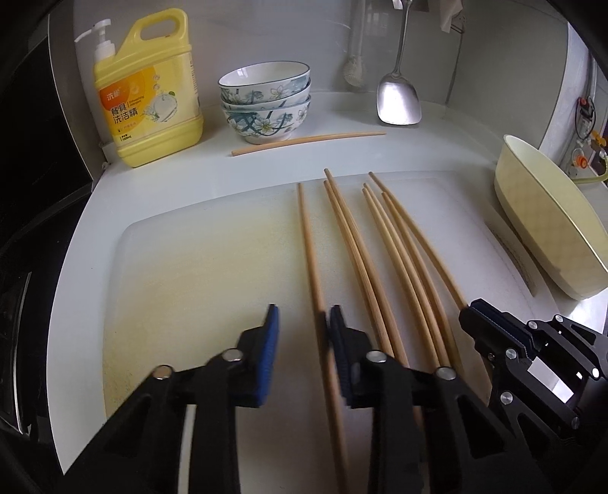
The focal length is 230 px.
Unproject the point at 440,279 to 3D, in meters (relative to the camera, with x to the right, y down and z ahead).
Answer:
(0.098, 0.018, 0.147)

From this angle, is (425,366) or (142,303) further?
(142,303)

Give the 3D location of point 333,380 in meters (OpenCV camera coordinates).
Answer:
(0.015, 0.066, 0.109)

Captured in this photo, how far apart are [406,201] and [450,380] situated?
0.568ft

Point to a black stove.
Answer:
[34, 181]

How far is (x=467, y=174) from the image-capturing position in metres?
0.271

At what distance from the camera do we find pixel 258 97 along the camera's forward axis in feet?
0.694

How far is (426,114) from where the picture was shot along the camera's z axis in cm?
42.1

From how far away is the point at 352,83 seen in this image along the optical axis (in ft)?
1.088

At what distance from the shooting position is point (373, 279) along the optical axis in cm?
14.6

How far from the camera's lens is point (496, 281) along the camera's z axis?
14.8cm

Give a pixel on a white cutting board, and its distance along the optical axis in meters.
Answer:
(198, 258), 0.156 meters

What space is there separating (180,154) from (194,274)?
0.226 m

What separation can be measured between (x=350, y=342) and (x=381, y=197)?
152mm

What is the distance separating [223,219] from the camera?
179mm

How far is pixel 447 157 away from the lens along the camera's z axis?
297 millimetres

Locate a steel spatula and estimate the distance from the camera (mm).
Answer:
(399, 99), 305 mm

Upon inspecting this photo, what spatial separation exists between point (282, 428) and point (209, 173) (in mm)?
254

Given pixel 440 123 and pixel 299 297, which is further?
pixel 440 123

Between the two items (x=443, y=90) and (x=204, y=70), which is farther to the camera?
(x=443, y=90)

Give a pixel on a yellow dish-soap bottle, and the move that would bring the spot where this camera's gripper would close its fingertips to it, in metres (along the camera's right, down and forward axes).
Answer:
[148,91], offset (-0.195, -0.237, 0.058)
